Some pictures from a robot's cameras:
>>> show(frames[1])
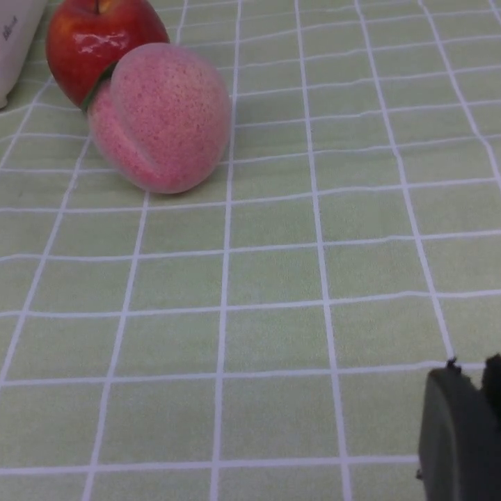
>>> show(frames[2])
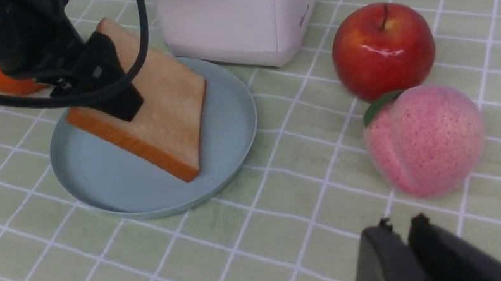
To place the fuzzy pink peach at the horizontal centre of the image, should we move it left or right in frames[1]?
right
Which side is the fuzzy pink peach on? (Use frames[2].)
right
